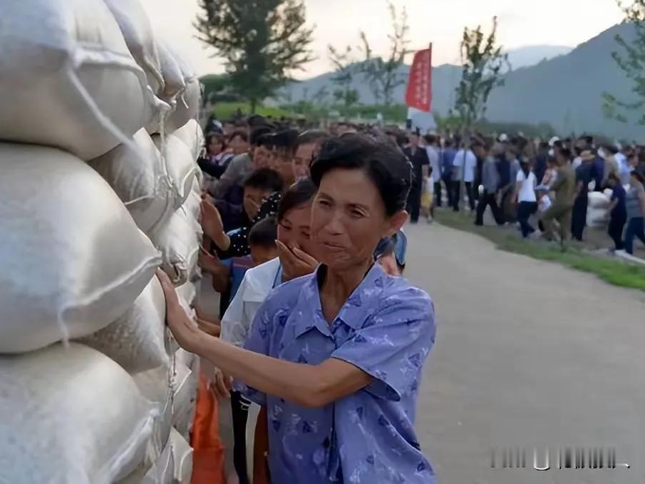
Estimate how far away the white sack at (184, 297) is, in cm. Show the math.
Opposite edges: (184, 283), (194, 315)
Real span ≈ 13.1 cm
Apparent span = sqrt((194 - 184)^2 + (315 - 283)^2) = 34 px
Focal length ≈ 910 px
Depth = focal length * real span / apparent span = 910 * 13.1 / 34 = 350.6 cm
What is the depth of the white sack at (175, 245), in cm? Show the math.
Opposite edges: (178, 208), (178, 285)
Real span ≈ 23.8 cm
Apparent span = 285 - 208 = 77 px
Depth = focal length * real span / apparent span = 910 * 23.8 / 77 = 281.3 cm
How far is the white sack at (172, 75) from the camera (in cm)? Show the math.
Opposite edges: (161, 41), (168, 102)
Real span ≈ 16.6 cm
Apparent span = sqrt((168 - 161)^2 + (102 - 41)^2) = 61 px
Depth = focal length * real span / apparent span = 910 * 16.6 / 61 = 247.6 cm
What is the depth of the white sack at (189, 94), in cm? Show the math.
Opposite edges: (178, 55), (168, 133)
Real span ≈ 28.7 cm
Apparent span = sqrt((178 - 168)^2 + (133 - 55)^2) = 79 px
Depth = focal length * real span / apparent span = 910 * 28.7 / 79 = 330.6 cm
